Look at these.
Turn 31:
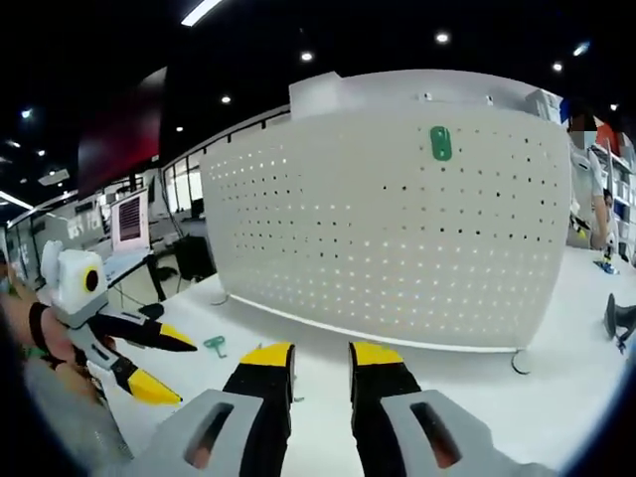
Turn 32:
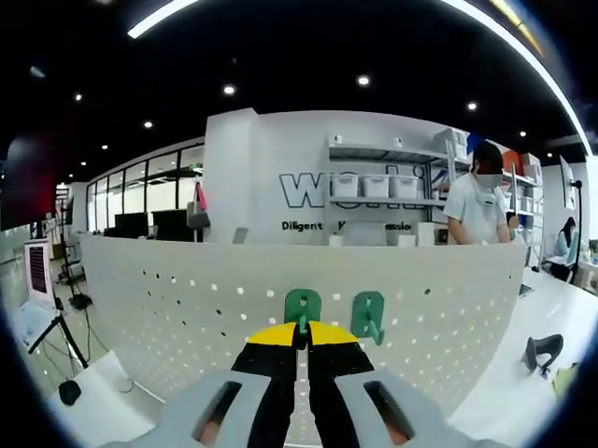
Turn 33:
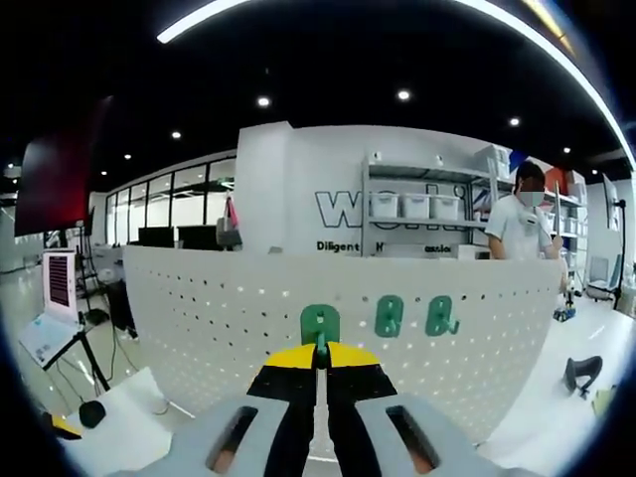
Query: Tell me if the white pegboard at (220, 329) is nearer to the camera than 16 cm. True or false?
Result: false
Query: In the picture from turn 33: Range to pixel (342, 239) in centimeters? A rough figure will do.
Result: It's roughly 260 cm from the lens.
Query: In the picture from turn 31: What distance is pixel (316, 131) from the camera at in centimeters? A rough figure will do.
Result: The depth is 28 cm.
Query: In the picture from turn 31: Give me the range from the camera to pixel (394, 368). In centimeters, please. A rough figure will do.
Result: Close to 7 cm.
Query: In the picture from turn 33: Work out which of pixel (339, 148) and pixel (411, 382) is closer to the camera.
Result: I'd say pixel (411, 382).
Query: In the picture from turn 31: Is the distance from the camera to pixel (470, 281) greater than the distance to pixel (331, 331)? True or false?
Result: false
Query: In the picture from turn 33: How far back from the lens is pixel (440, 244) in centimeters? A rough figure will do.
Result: The camera is 237 cm from pixel (440, 244).
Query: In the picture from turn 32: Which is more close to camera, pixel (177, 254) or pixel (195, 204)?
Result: Pretty sure it's pixel (177, 254).
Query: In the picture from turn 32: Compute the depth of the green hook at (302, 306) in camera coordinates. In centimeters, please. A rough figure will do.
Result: The depth is 14 cm.
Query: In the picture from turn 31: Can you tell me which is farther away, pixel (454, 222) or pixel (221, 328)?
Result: I'd go with pixel (221, 328).
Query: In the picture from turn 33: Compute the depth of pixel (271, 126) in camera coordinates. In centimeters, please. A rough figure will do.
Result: 242 cm from the camera.
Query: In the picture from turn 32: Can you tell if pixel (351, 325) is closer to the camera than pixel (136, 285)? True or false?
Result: true
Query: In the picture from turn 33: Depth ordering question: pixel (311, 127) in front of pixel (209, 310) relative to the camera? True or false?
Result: false
